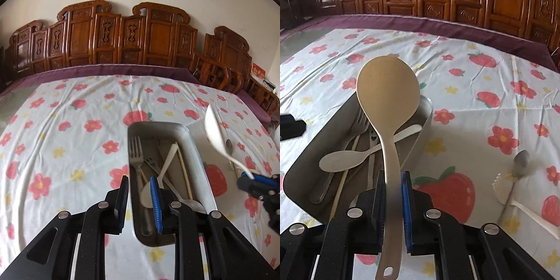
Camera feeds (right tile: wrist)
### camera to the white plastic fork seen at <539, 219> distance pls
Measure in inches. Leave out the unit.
8.1

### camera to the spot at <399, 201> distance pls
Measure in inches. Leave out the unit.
4.3

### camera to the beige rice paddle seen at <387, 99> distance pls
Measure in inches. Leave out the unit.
5.7

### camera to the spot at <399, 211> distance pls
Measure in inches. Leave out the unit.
4.2

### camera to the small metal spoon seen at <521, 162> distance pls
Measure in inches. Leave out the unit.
9.9

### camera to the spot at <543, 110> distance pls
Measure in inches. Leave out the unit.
13.3

